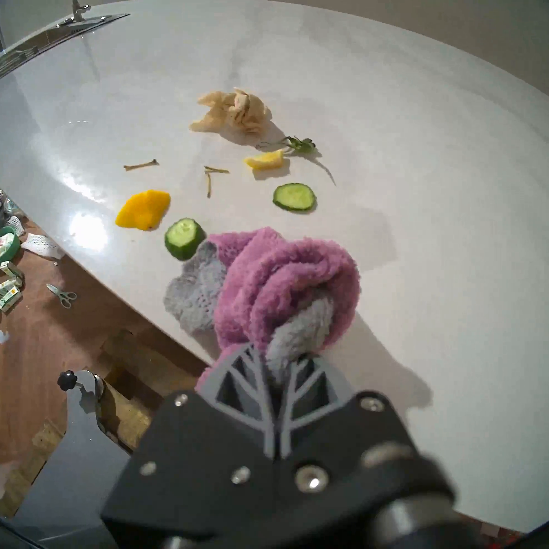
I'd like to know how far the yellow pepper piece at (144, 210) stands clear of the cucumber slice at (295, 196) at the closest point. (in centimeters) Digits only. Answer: 7.5
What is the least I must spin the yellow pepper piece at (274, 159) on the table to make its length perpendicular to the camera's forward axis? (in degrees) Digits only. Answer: 16
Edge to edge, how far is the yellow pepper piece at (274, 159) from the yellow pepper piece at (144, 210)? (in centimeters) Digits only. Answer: 6.5
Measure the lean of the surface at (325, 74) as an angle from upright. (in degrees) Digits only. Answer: 90
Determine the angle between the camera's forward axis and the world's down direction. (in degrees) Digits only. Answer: 31
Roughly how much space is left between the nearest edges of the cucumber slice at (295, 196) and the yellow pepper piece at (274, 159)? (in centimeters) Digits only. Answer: 2.4
